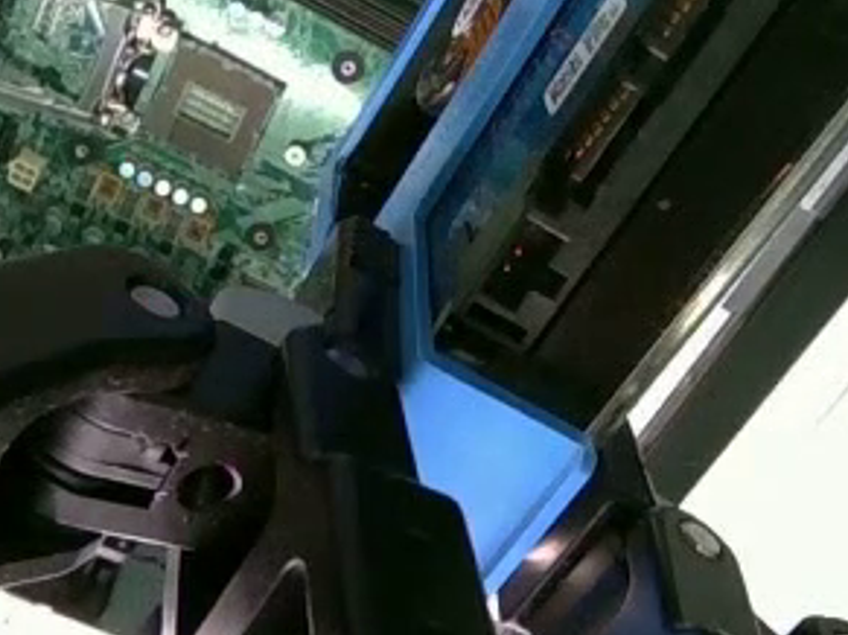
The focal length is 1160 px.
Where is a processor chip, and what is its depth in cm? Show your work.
Position in the image: (211, 109)
Edges: (162, 81), (259, 133)
Size in the image = √((259 - 162)² + (133 - 81)²) = 110 px
Physical size ≈ 4.0 cm
Depth = focal length · physical size / size in the image = 1160 · 4.0 / 110 = 42.2 cm
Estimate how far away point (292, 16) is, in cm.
40.8
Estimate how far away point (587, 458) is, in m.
0.139
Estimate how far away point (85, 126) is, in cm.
42.9
